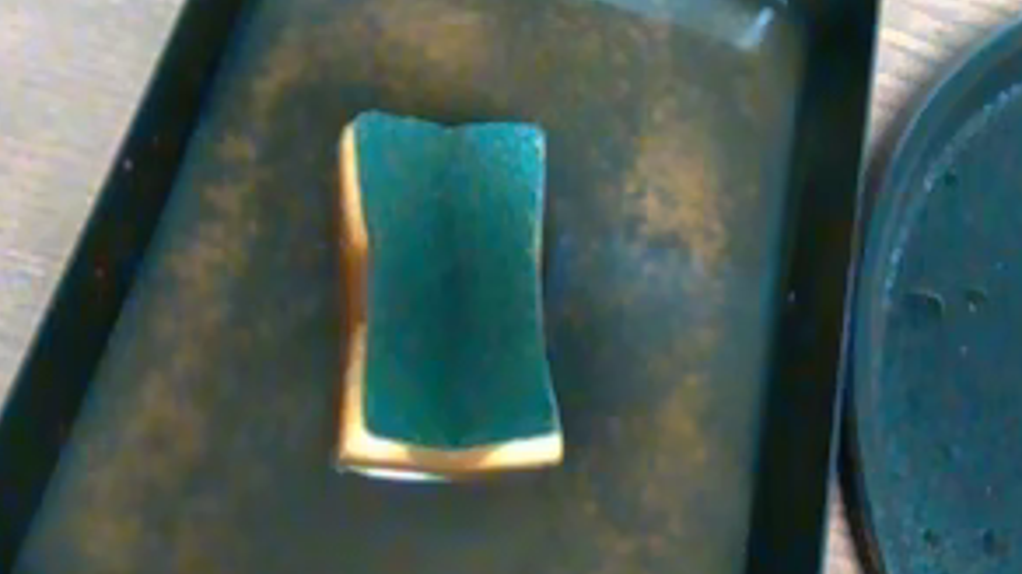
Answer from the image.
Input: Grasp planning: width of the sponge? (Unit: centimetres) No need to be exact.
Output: 5
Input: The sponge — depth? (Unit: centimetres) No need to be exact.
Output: 27
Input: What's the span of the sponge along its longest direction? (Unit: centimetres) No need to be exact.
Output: 9
